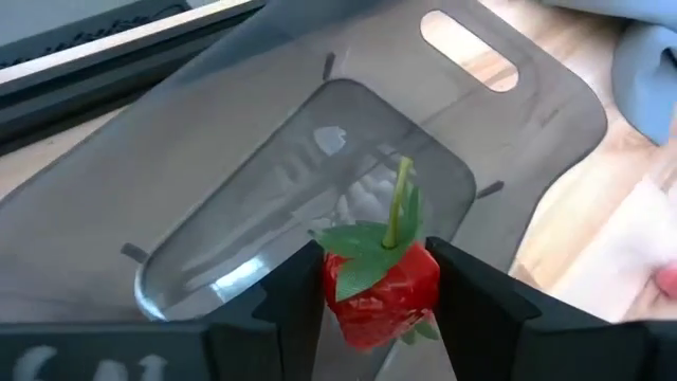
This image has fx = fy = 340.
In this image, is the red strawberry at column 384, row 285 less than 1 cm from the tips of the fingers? No.
